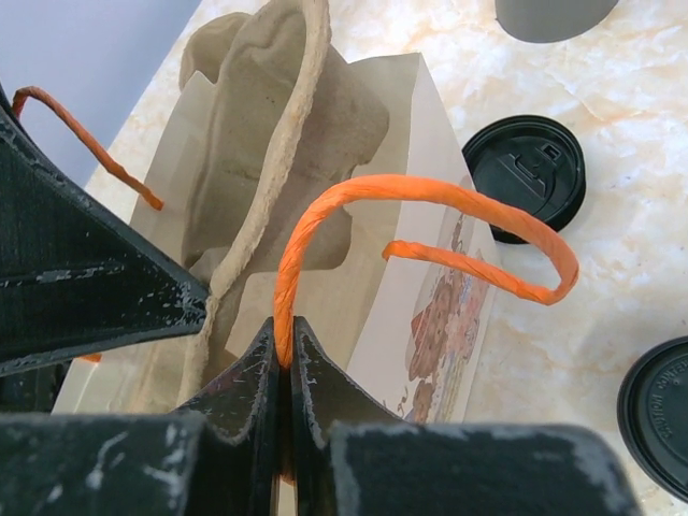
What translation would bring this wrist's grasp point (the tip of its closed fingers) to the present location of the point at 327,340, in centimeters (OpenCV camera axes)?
(1.2, 0.8, 2.0)

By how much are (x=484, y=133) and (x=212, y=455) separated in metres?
0.388

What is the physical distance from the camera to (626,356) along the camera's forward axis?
0.352 metres

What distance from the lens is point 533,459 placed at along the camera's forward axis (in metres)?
0.033

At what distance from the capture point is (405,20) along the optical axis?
1.694 ft

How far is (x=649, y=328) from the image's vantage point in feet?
1.156

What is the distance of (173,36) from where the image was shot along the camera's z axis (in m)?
0.717

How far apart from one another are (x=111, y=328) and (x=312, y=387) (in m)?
0.078

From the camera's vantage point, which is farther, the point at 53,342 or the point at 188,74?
the point at 188,74

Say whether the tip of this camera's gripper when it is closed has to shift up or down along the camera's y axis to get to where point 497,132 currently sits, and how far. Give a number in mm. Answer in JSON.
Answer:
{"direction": "up", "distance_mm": 121}

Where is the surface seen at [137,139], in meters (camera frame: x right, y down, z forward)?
(-0.296, -0.170, 0.638)

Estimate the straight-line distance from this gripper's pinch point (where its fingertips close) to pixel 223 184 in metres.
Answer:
0.088

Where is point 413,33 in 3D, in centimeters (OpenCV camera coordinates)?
(7.3, -24.0, 50.7)

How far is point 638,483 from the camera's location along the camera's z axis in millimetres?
329

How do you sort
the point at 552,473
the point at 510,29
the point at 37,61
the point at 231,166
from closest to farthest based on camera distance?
the point at 552,473, the point at 231,166, the point at 510,29, the point at 37,61

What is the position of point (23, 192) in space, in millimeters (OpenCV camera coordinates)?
(-85, -17, 115)

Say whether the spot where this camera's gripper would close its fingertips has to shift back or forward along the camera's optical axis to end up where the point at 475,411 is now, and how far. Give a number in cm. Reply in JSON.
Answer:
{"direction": "forward", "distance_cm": 23.0}

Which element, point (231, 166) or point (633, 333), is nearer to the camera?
point (231, 166)

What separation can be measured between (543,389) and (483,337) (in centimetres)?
5.7

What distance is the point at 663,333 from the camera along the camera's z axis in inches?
13.72

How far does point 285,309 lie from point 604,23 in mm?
455

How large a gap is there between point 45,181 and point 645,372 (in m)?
0.292

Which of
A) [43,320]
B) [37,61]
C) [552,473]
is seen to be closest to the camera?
[552,473]

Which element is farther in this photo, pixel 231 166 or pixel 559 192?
pixel 559 192

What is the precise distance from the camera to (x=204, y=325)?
150 millimetres

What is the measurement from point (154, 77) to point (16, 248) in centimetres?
64.1

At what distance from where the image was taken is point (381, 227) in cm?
17.4
